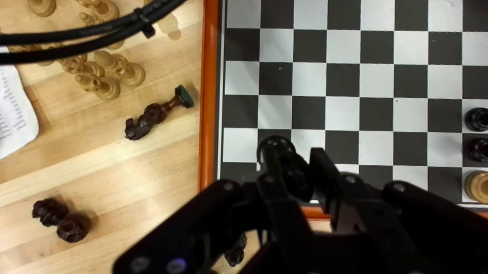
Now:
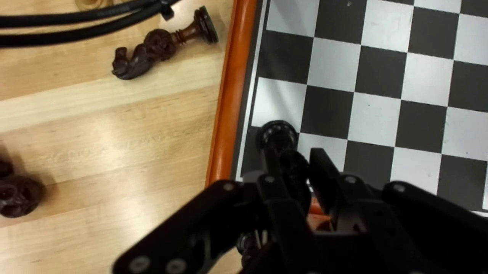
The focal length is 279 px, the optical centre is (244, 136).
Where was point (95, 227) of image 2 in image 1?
[127, 242]
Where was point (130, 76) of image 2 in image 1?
[137, 137]
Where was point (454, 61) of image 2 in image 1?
[360, 98]
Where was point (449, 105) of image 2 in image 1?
[360, 129]
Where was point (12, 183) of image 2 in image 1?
[71, 220]
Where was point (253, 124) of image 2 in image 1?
[224, 160]
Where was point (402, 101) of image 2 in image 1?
[326, 131]
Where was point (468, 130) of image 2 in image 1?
[376, 145]
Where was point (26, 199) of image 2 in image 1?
[81, 229]
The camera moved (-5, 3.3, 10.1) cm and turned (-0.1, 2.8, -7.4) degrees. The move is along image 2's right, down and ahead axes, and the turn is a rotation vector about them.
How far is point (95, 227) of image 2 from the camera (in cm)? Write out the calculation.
Match in image 1: (127, 242)
Lens distortion: small
With the camera's turn undone = (127, 242) rotated by (0.1, -2.8, 7.4) degrees = (98, 227)
Shift in x = 98 − 95 = 3 px, too small to triangulate
Estimated depth ≈ 24.2 cm
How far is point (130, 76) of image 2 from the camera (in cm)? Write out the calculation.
Match in image 1: (137, 137)
Lens distortion: small
With the camera's turn undone = (137, 137) rotated by (0.1, -2.8, 7.4) degrees = (122, 122)
Shift in y = 122 − 76 = 46 px
Pixels from centre = 122 − 136 = -14 px
Depth = (focal length × move down − pixels from centre × move ahead) / shift = (279 × 3.3 − (-14) × 10.1) / 46 = (920.7 − (-141.4)) / 46 = 1062.1 / 46 = 23.1 cm
